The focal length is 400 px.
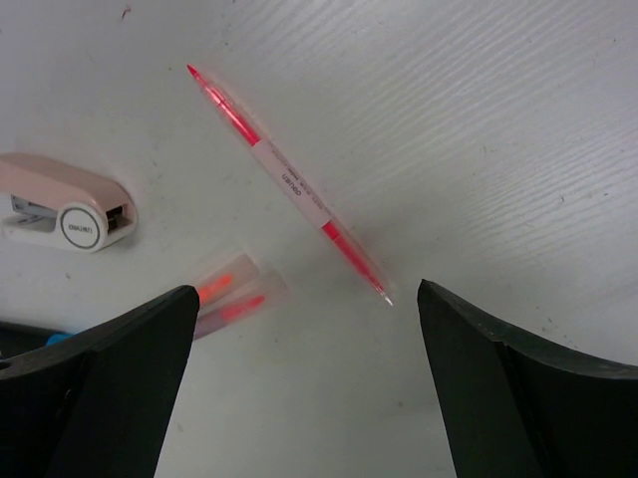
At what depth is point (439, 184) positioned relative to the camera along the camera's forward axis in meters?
0.177

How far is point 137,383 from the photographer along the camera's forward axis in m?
0.100

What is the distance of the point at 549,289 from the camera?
0.186m

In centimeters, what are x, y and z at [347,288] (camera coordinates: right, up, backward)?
(1.4, -2.4, -20.4)

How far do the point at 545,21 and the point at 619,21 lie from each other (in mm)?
26

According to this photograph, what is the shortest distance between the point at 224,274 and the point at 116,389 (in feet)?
0.391

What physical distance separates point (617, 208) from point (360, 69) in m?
0.126

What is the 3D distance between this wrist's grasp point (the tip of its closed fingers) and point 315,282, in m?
0.056

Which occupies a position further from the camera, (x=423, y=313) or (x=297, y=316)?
(x=297, y=316)

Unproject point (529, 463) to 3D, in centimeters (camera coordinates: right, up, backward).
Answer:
(3.9, -4.1, -7.2)

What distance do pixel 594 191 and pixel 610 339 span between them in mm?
77

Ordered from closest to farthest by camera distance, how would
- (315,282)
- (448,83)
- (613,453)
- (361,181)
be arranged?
(613,453) → (448,83) → (361,181) → (315,282)

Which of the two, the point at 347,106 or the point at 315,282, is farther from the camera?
the point at 315,282

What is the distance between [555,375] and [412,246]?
0.129m

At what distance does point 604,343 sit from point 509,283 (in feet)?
0.187

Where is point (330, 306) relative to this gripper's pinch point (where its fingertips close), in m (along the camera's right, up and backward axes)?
(0.010, -0.015, -0.060)

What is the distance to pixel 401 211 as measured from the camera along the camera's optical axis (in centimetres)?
18.5

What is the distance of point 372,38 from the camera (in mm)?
161

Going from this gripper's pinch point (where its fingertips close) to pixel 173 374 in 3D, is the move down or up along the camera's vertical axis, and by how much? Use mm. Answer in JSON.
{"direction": "down", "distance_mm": 23}

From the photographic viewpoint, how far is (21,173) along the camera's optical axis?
184 millimetres

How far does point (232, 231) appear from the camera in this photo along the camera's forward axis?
0.203 meters

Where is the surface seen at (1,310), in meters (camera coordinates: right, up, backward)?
(-0.205, -0.044, -0.250)

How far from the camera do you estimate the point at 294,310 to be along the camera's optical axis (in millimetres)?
214

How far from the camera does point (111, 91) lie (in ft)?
0.613

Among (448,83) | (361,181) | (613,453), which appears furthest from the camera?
(361,181)

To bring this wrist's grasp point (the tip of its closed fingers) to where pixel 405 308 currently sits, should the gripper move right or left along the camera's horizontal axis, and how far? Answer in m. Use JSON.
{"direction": "right", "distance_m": 0.049}

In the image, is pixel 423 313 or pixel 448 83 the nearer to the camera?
pixel 423 313
